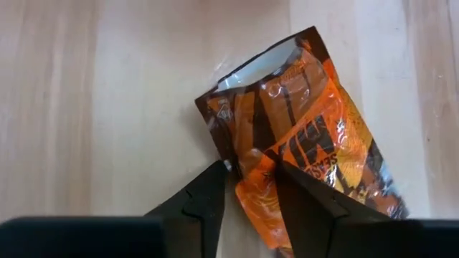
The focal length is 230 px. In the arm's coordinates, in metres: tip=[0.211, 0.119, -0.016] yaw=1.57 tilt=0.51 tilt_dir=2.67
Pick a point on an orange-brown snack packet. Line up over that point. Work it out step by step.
Orange-brown snack packet: pixel (281, 115)
Spot straight below the gripper: (251, 169)
Offset right in the image: about 0.008 m
Offset up in the image: about 0.024 m
Image right, in the arm's axes = (cos(yaw), sin(yaw)) = (cos(1.57), sin(1.57)) = (0.001, 1.000)
Image up, in the arm's axes = (-sin(yaw), cos(yaw)) = (-1.000, 0.001)
Move = offset right * image right + offset up * image up = 0.008 * (0.001, 1.000) + 0.024 * (-1.000, 0.001) = (-0.024, 0.008) m
New position = tip + move = (0.211, 0.119) + (-0.024, 0.008) = (0.187, 0.127) m
Distance to move = sqrt((-0.024)^2 + 0.008^2) = 0.025 m
Lined up already (within 0.02 m)? 0.025 >= 0.02, so no
